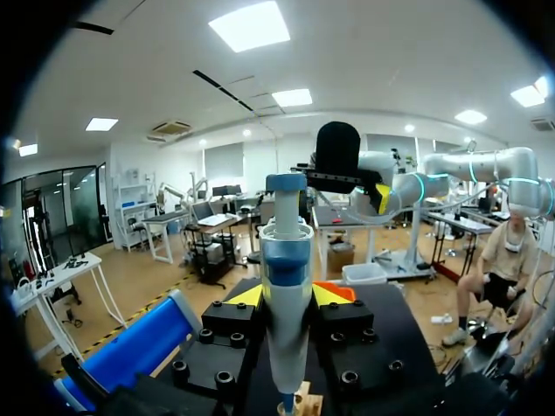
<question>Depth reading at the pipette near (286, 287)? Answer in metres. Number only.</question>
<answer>0.07</answer>
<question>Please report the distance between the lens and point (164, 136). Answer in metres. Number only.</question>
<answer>3.91</answer>
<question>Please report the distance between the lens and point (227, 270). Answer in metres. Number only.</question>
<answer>2.44</answer>
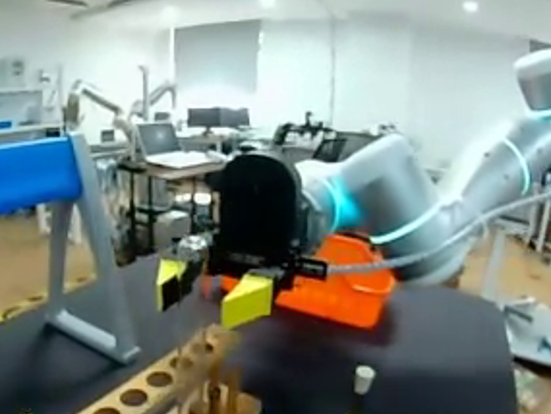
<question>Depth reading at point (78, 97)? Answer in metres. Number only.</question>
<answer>2.64</answer>
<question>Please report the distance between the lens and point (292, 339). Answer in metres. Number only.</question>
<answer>0.54</answer>
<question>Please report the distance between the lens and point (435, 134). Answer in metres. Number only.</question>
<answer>4.87</answer>
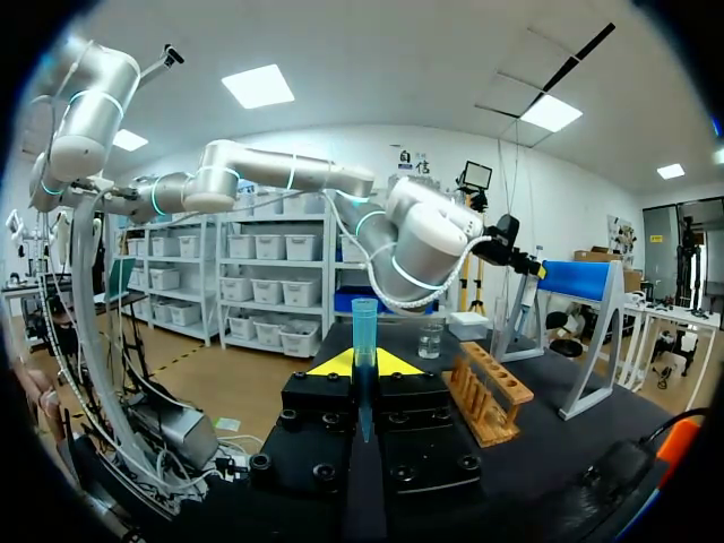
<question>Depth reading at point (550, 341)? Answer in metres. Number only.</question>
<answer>1.79</answer>
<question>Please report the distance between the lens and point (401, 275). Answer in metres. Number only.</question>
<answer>0.39</answer>
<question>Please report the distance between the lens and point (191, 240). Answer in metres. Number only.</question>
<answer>2.06</answer>
